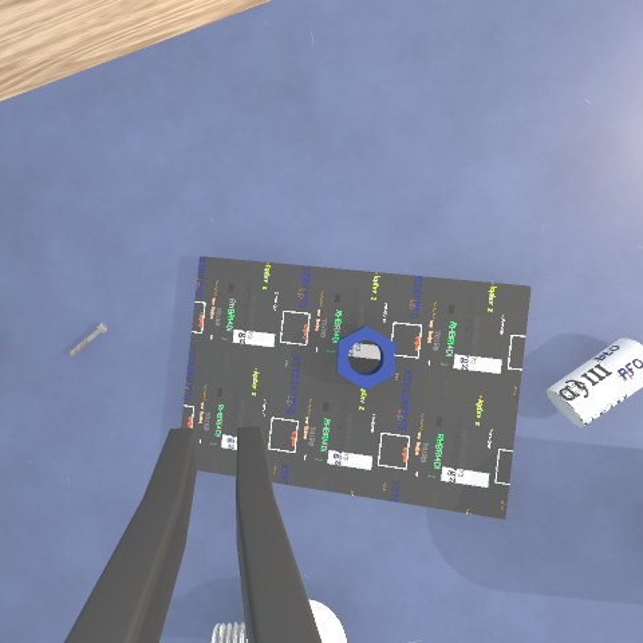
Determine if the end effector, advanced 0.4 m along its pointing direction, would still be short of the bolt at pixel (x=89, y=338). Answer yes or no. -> No
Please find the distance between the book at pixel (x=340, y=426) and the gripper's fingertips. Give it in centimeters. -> The book at pixel (x=340, y=426) lies roughly 15.1 cm from the fingertips.
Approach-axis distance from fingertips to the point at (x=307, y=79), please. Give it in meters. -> Along the tool axis, the point at (x=307, y=79) sits beyond the tool tip by 0.207 m.
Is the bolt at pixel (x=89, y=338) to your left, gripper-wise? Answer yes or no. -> Yes
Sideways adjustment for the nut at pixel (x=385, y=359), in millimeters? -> In the left-right direction, the nut at pixel (x=385, y=359) is displaced from the claw by 89 mm to the right.
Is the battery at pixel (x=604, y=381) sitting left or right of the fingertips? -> The battery at pixel (x=604, y=381) is positioned to the gripper's right.
